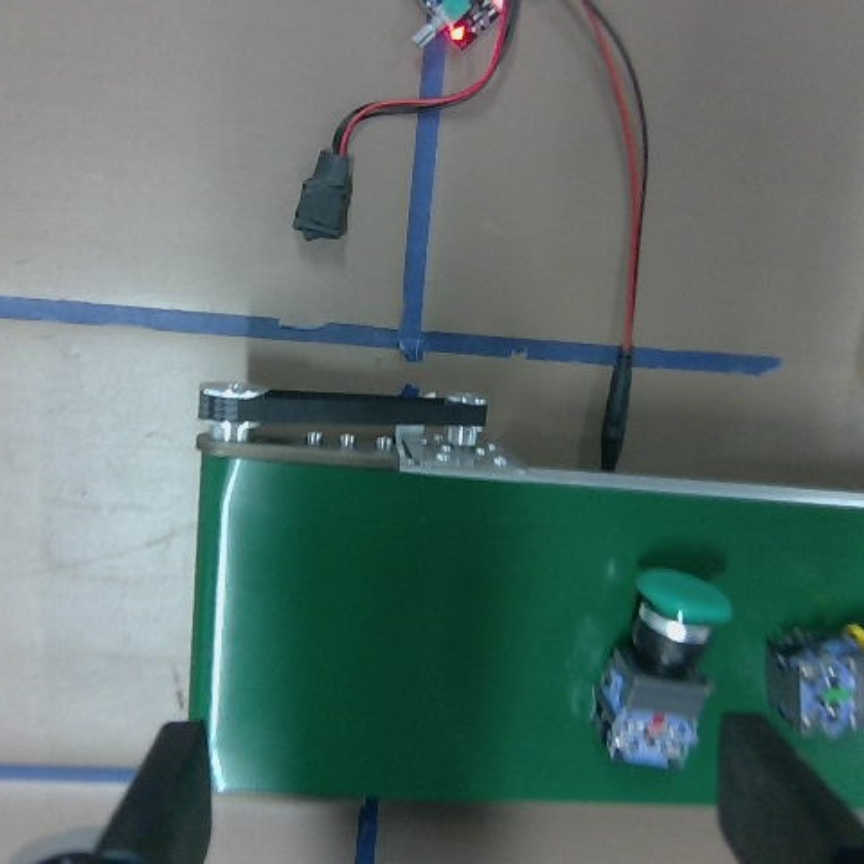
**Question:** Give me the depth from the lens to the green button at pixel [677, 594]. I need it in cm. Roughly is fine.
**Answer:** The camera is 34 cm from the green button at pixel [677, 594].

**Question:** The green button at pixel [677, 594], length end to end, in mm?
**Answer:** 41 mm end to end.

